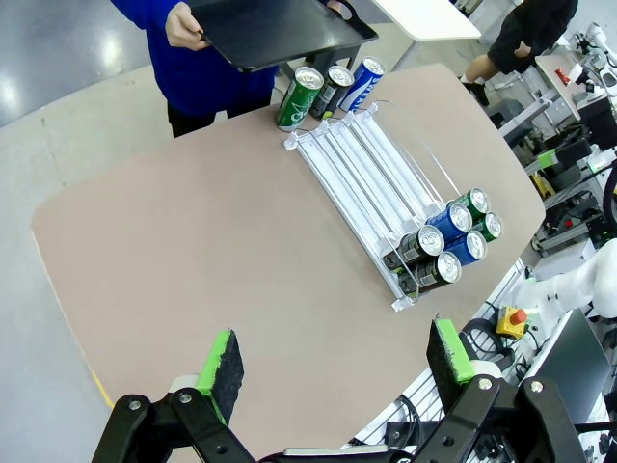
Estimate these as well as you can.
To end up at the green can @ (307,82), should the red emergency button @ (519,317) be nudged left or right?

left

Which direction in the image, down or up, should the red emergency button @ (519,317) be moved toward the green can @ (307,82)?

up

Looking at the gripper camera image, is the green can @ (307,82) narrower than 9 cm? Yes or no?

yes

